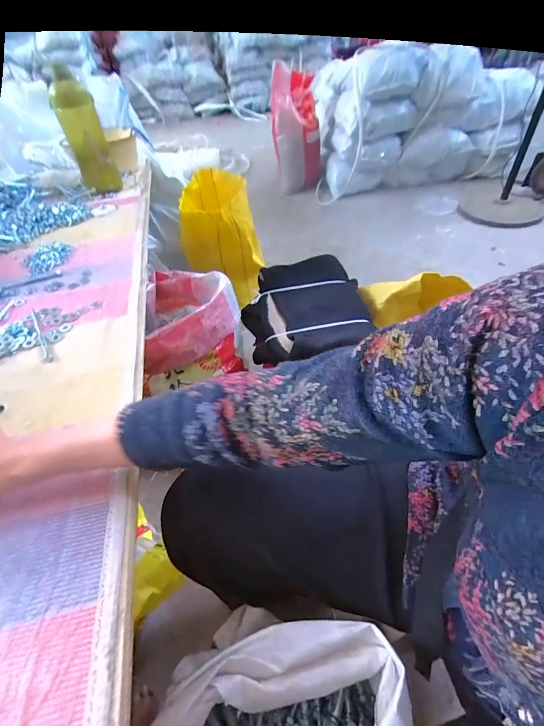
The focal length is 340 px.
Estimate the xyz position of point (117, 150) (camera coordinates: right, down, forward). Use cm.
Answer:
(-45.1, -62.1, 99.0)

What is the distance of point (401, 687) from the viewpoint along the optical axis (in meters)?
0.322

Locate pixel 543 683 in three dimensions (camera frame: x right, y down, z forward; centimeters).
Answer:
(16.6, 19.5, 20.6)

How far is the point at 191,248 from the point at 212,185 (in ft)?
0.674

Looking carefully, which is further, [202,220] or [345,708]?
[202,220]

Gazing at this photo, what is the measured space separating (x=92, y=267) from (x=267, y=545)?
0.594 metres

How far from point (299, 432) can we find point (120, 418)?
17.0cm

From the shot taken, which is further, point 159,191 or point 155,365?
point 159,191

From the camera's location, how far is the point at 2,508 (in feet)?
1.107

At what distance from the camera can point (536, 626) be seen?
7.99 inches

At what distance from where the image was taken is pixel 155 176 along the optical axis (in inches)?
43.78

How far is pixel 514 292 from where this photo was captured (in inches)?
6.24

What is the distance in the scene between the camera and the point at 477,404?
171 mm

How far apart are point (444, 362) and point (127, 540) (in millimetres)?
315

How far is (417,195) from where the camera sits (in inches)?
96.73

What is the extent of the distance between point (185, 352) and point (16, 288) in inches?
12.62

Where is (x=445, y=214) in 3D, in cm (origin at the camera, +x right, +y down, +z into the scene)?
(110.1, -94.0, 214.4)

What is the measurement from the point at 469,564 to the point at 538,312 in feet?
0.716

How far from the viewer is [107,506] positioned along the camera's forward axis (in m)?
0.334

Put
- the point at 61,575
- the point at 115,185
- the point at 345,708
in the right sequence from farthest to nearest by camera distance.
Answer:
1. the point at 115,185
2. the point at 345,708
3. the point at 61,575

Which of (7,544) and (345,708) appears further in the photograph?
(345,708)

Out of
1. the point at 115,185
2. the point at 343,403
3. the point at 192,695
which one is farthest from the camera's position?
the point at 115,185

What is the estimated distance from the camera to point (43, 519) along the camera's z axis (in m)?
0.329
